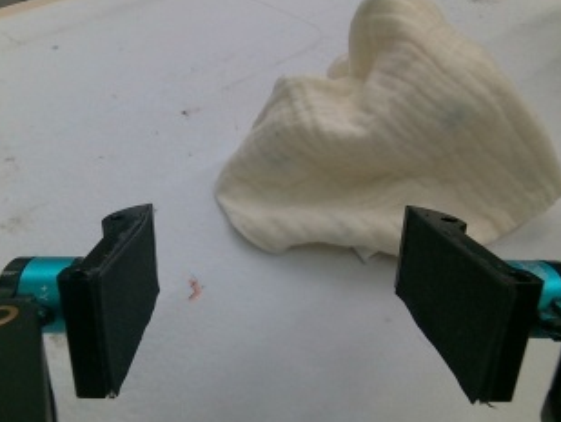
Estimate how far from the lens the cloth seen at (389, 150) is.
a) 4 in
b) 7 in
c) 12 in
-> b
Estimate how far from the lens the spot at pixel (2, 401) is.
a) 1 in
b) 2 in
-> b
Estimate how far from the lens the spot at pixel (445, 35) is.
a) 31 in
b) 15 in
c) 7 in
d) 4 in
-> c
Estimate how far from the lens the spot at pixel (55, 364) is.
a) 24 in
b) 6 in
c) 47 in
d) 12 in
-> b
Estimate how far from the lens the spot at pixel (169, 284) is.
a) 7 in
b) 14 in
-> a
Estimate how far from the lens the spot at pixel (49, 73) is.
a) 8 in
b) 12 in
c) 5 in
d) 18 in
-> b
distance camera the spot at pixel (95, 122)
a) 5 in
b) 10 in
c) 3 in
d) 19 in
-> b
